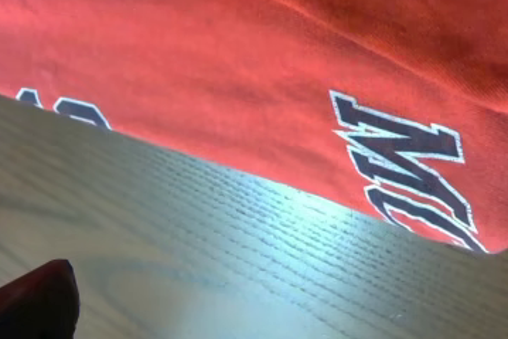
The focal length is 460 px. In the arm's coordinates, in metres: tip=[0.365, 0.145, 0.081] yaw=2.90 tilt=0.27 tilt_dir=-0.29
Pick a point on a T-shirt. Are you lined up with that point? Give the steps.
T-shirt: pixel (384, 37)
Where the gripper would land: (358, 144)
Error right in the picture ≈ 0.007 m
Error up in the picture ≈ 0.040 m
Picture right, in the arm's axes = (cos(yaw), sin(yaw)) = (cos(2.90), sin(2.90)) = (-0.971, 0.239)
Picture up, in the arm's axes = (-sin(yaw), cos(yaw)) = (-0.239, -0.971)
Move = error right · picture right + error up · picture up = 0.007 · (-0.971, 0.239) + 0.040 · (-0.239, -0.971) = (-0.016, -0.037) m
Target = tip + move = (0.365, 0.145) + (-0.016, -0.037) = (0.349, 0.108) m
Distance to move = √((-0.016)² + (-0.037)²) = 0.040 m
Lined up (within 0.02 m)? 0.040 ≥ 0.02, so no
